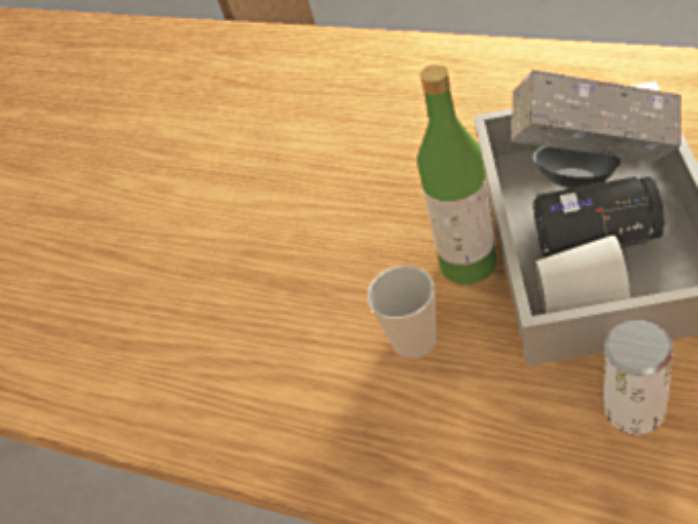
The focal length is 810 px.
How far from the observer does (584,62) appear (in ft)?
4.198

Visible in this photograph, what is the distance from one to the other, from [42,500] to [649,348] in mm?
1774

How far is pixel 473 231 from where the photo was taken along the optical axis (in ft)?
3.154

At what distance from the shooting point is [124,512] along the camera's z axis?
6.663 feet

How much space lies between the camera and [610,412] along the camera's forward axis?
836 mm

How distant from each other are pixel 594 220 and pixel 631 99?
6.61 inches

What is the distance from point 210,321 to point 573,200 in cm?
49.4

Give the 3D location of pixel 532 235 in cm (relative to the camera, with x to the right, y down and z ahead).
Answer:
(24.4, -3.5, 105.6)

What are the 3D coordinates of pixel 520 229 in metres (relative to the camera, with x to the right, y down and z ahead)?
(0.230, -0.044, 1.068)

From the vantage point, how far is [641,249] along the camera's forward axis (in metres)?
0.998

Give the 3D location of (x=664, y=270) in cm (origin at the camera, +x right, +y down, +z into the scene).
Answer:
(39.0, 1.0, 96.9)

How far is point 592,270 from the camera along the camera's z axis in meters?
0.895

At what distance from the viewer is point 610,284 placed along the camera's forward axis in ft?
2.918

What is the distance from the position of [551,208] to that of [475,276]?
0.130 metres

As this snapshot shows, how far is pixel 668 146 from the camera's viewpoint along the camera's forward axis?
99.3 centimetres

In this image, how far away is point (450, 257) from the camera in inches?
39.40

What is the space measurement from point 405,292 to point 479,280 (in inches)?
4.43
